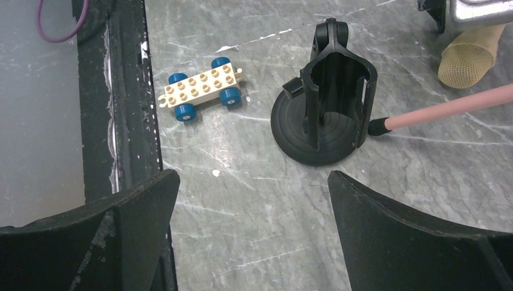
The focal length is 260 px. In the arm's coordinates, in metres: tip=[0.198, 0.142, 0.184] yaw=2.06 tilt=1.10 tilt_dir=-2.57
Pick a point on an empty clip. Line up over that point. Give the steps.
Empty clip: pixel (334, 85)
Where the gripper would land: (282, 192)
Offset right in the picture ≈ 0.050 m
Offset up in the picture ≈ 0.056 m
Picture right, in the arm's axes = (cos(yaw), sin(yaw)) = (cos(2.06), sin(2.06)) = (-0.470, 0.883)
Picture up, in the arm's axes = (-sin(yaw), cos(yaw)) = (-0.883, -0.470)
Move = offset right * picture right + offset up * picture up = 0.050 * (-0.470, 0.883) + 0.056 * (-0.883, -0.470) = (-0.073, 0.018) m
Target = tip + move = (0.198, 0.142) + (-0.073, 0.018) = (0.125, 0.160) m
Length of the move = sqrt((-0.073)^2 + 0.018^2) = 0.075 m
Lined up before the move (within 0.02 m)? 0.075 >= 0.02, so no
